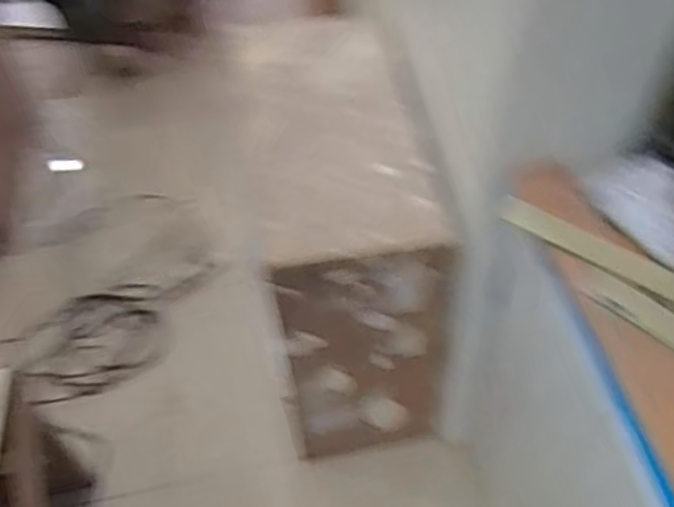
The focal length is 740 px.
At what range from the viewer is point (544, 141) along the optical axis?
944mm

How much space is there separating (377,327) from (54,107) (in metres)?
1.621

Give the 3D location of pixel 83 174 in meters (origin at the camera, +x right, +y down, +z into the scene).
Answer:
(-0.695, -0.219, 2.168)

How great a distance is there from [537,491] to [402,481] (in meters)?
0.289

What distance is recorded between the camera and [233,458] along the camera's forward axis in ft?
5.408

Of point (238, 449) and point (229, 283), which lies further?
point (229, 283)

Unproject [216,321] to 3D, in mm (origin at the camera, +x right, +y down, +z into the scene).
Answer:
(-284, 166, 1842)

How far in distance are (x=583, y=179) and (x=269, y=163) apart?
599 millimetres

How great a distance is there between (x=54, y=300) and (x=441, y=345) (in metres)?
1.056

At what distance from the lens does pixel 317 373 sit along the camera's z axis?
4.406ft

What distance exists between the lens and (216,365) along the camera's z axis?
177.9 cm

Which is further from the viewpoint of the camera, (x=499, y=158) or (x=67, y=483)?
(x=67, y=483)

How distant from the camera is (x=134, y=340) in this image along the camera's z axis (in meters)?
1.814

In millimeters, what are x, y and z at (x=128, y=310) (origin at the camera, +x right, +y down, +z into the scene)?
(-497, 138, 1871)

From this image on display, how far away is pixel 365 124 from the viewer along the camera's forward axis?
4.380ft

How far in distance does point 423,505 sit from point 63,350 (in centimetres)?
89.9

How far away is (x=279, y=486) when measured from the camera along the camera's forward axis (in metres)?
1.616

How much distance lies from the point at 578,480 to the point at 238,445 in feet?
2.397

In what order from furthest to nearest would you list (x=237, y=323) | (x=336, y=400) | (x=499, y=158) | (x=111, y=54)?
(x=111, y=54) → (x=237, y=323) → (x=336, y=400) → (x=499, y=158)

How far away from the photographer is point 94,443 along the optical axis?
5.452ft

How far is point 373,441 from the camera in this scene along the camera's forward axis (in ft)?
5.129

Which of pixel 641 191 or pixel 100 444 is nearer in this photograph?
pixel 641 191

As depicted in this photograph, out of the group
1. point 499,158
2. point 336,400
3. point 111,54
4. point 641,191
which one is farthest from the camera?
point 111,54
